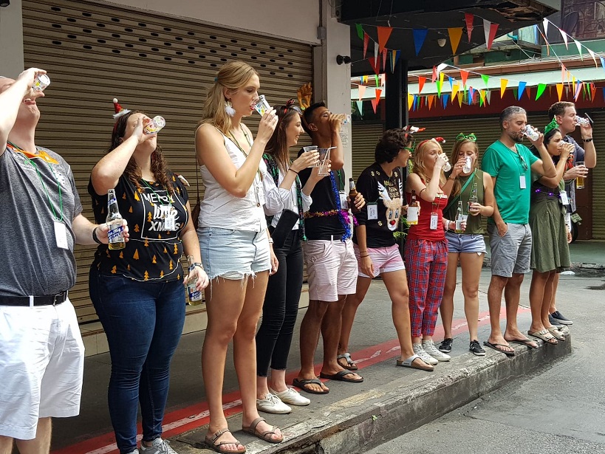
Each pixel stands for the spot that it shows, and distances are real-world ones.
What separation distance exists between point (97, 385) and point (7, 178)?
2990 mm

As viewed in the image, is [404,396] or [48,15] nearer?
[404,396]

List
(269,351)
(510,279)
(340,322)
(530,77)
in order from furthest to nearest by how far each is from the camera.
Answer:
(530,77), (510,279), (340,322), (269,351)

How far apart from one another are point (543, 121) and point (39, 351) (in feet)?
56.3

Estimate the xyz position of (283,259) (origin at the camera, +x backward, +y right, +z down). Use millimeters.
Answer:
(-4670, -119, 203)

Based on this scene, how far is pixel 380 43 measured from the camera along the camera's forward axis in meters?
9.43

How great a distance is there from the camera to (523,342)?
22.0 ft

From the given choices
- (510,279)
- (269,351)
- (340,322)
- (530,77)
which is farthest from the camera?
(530,77)

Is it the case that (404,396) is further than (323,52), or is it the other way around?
(323,52)

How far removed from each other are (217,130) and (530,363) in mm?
3986

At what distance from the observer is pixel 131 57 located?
7128 millimetres

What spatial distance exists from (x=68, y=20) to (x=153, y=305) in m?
3.75

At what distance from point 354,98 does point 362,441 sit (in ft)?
44.9

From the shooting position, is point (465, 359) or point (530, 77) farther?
point (530, 77)

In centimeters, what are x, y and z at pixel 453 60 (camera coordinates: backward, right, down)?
(-1585, 320, -354)

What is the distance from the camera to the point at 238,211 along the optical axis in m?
4.13

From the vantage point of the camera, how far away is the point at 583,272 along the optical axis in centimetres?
1368

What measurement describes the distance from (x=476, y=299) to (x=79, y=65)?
4.03m

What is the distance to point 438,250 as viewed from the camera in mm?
6099

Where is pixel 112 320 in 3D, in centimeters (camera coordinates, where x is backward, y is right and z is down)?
(-360, -91, 45)

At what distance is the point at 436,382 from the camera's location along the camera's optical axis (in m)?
5.51

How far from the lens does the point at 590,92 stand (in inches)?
632

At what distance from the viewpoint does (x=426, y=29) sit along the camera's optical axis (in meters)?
9.64
